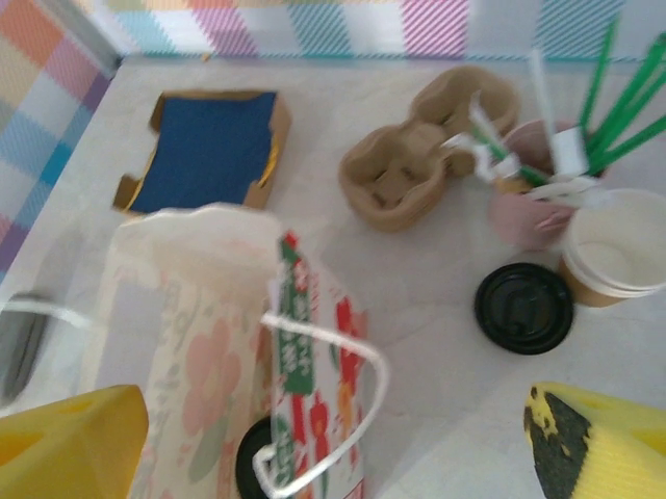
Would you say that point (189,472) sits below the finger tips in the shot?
yes
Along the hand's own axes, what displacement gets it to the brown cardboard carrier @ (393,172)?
0.076 m to the right, 0.060 m down, 0.418 m forward
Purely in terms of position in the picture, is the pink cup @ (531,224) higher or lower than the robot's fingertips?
higher
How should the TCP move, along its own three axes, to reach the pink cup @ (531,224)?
0.197 m to the right, 0.080 m down, 0.304 m forward
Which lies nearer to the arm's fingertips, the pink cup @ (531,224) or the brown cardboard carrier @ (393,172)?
the pink cup
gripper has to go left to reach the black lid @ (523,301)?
no
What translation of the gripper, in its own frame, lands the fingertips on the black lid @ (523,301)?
0.196 m to the right, 0.157 m down, 0.282 m forward
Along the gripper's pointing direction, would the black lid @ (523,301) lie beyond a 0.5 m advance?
no
